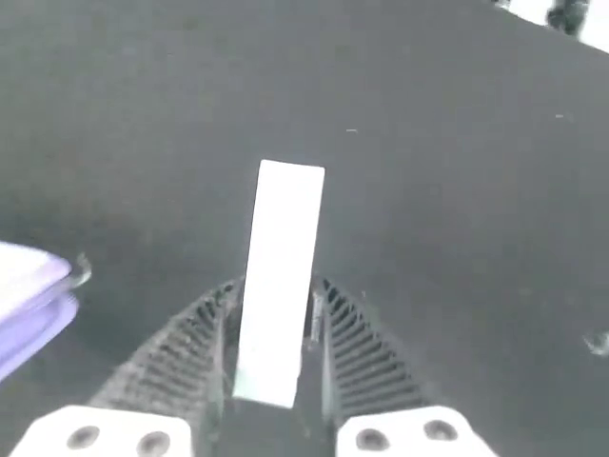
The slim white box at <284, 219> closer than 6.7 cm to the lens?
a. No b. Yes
a
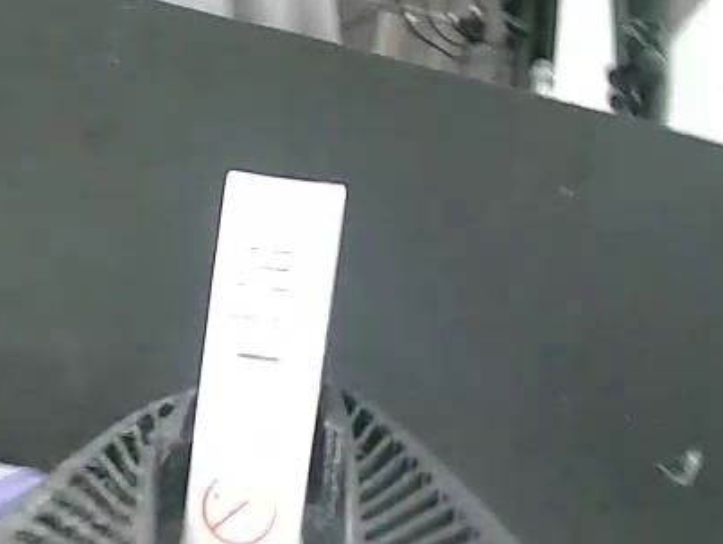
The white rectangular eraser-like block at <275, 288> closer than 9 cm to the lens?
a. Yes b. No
b
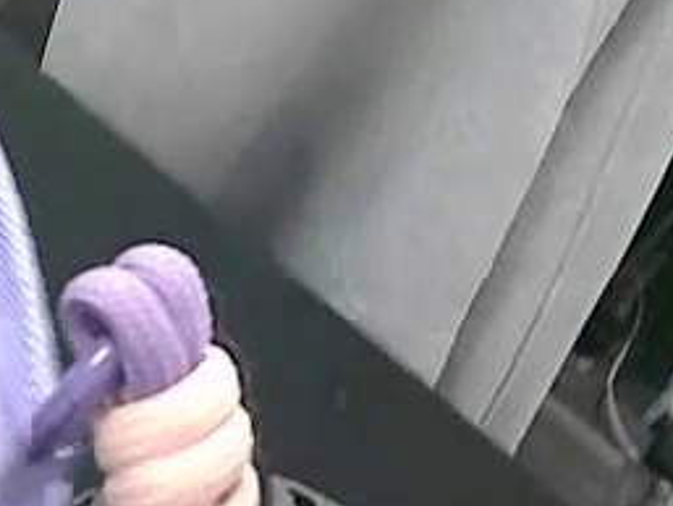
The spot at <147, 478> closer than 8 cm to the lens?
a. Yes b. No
b
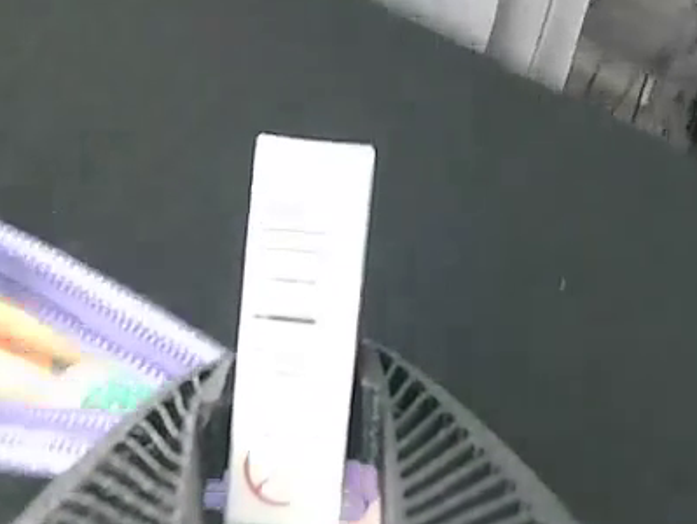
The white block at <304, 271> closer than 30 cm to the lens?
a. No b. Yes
b
